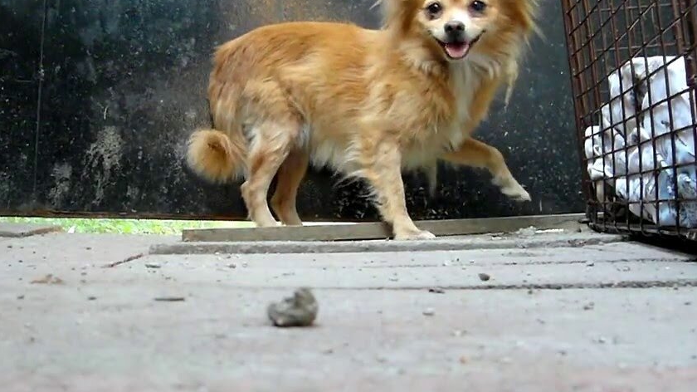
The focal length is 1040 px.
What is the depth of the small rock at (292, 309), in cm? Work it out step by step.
Endpoints: (267, 307), (318, 307)
Actual span: about 2.0 cm
Span in pixels = 318 - 267 = 51 px
Depth = focal length * actual span / span in pixels = 1040 * 2.0 / 51 = 40.8 cm
